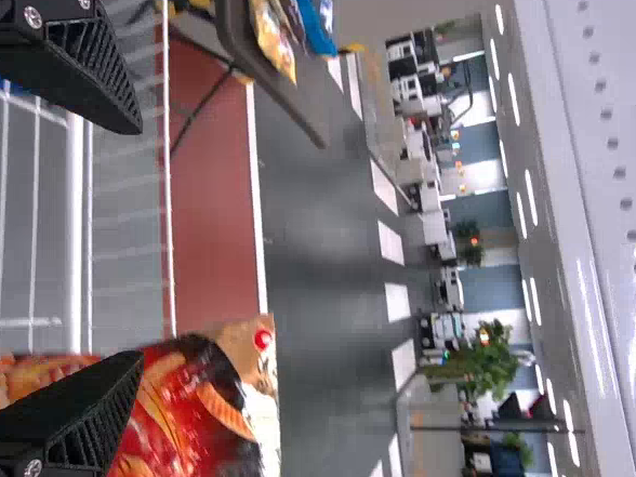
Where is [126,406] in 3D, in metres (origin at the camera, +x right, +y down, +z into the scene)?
(-0.062, 0.054, 0.135)

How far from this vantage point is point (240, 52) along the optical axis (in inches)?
42.27

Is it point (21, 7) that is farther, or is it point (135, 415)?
point (135, 415)

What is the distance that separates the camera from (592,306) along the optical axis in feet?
0.686

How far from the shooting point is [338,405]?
3.552 meters

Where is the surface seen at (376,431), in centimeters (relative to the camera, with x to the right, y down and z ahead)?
(61.0, 200.2, 439.7)

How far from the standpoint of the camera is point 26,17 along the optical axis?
92 millimetres

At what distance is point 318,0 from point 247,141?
4.409ft

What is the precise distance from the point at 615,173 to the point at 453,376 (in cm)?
718.4

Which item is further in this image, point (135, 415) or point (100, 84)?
point (135, 415)

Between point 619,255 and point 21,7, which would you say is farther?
point 619,255

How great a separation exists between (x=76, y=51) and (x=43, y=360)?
0.675 feet

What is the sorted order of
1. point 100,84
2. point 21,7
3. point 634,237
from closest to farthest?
point 21,7 < point 100,84 < point 634,237

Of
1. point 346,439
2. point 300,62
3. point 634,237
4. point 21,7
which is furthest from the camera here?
point 346,439

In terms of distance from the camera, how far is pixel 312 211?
3629 mm

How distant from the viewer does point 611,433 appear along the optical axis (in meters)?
0.199

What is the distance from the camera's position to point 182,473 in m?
0.217

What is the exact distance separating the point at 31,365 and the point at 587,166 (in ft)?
1.061

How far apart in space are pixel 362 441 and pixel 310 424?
1.180 metres

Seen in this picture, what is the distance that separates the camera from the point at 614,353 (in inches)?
7.99

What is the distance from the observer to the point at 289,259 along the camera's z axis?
10.177ft

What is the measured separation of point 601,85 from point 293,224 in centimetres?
304.0

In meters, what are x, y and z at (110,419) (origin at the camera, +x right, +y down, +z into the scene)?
(-0.061, 0.053, 0.123)
